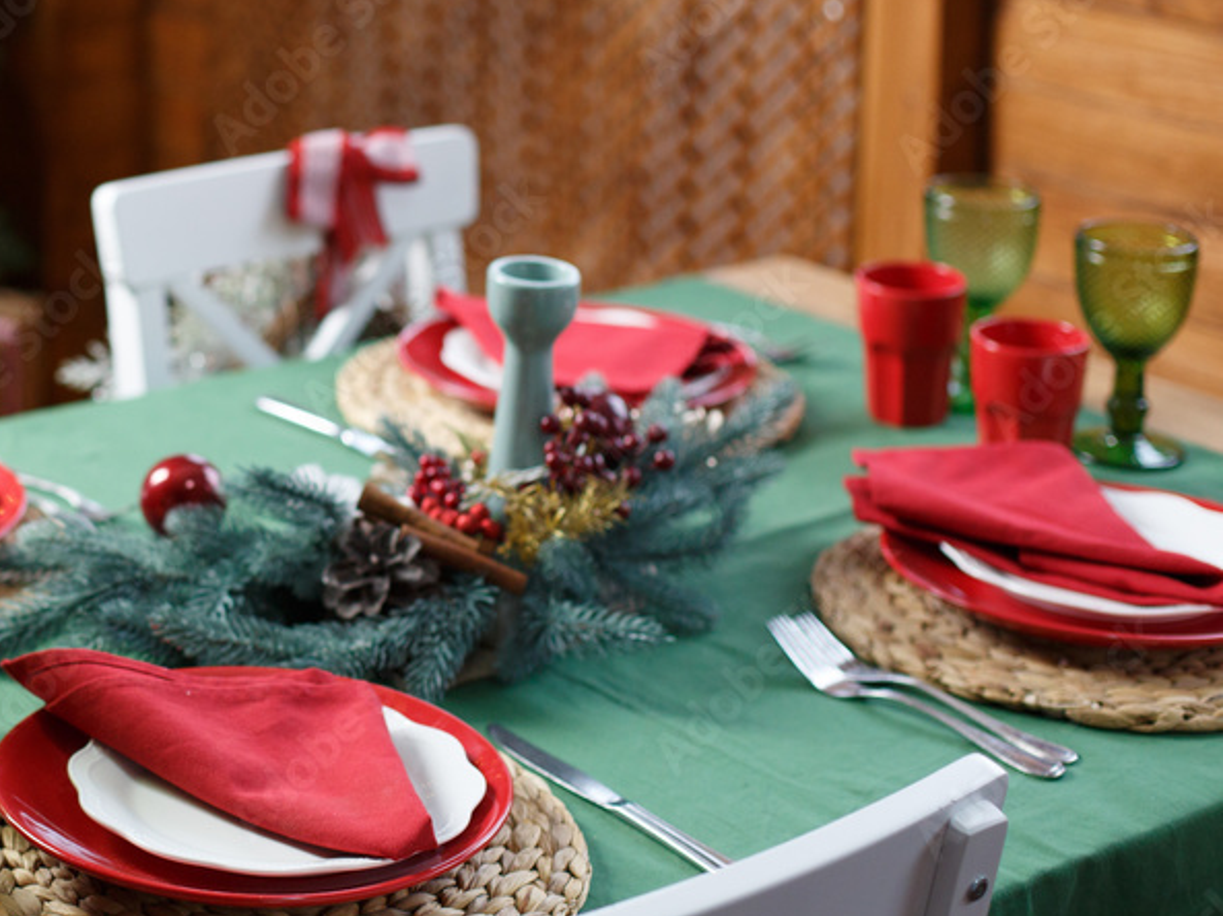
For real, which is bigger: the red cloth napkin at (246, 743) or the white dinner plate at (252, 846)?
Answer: The red cloth napkin.
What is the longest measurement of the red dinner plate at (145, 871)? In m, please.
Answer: 0.26 m.
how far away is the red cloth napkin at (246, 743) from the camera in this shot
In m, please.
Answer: 1.72 m.
